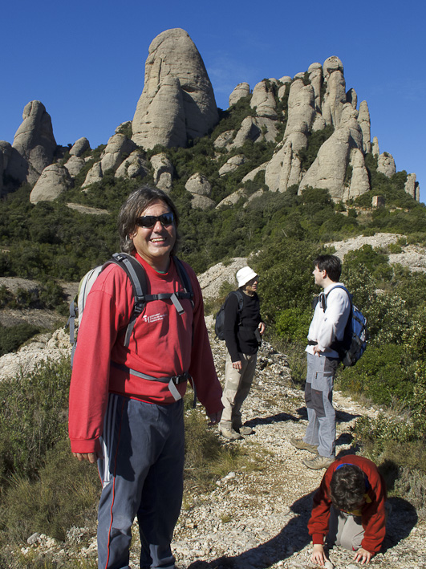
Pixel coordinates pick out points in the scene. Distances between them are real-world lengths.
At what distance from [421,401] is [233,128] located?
57698mm

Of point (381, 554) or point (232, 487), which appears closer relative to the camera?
point (381, 554)

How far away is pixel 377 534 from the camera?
8.05 ft

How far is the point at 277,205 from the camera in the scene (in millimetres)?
36555

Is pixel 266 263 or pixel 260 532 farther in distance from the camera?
pixel 266 263

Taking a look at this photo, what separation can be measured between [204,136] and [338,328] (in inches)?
2254

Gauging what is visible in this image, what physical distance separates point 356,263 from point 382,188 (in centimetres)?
1904

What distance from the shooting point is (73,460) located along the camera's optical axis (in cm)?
361

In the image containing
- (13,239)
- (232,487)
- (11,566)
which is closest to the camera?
(11,566)

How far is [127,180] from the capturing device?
45.8 meters

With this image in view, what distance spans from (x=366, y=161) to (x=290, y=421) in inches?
1617

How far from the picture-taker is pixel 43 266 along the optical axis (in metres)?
30.1

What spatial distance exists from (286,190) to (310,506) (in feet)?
128

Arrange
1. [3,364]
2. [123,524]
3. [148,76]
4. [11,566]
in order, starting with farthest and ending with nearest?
[148,76]
[3,364]
[11,566]
[123,524]

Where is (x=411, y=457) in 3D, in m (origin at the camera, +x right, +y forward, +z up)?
(1.81, 3.68, -1.57)

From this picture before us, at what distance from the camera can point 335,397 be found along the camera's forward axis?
6.85 meters

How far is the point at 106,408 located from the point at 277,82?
226 ft

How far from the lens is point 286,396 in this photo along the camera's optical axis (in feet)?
20.1

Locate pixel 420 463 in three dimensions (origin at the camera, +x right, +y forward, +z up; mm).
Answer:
(1833, 3564, -1577)

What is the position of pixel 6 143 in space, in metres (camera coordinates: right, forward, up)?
(-25.91, 50.49, 17.70)

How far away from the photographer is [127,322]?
5.50ft

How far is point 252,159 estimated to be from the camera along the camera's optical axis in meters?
50.2
